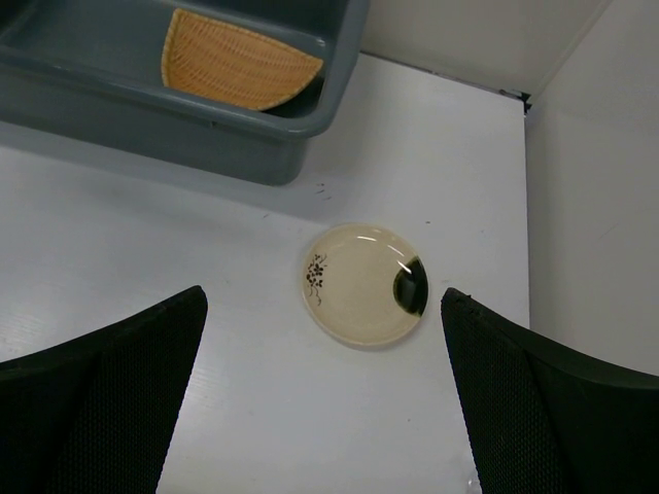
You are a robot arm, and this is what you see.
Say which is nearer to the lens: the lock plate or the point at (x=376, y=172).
This photo doesn't show any lock plate.

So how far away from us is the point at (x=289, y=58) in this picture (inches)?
It's about 23.2 inches away.

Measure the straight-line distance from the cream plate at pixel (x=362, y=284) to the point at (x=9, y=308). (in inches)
14.5 inches

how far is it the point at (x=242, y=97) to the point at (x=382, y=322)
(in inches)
Around 14.2 inches, point to point.

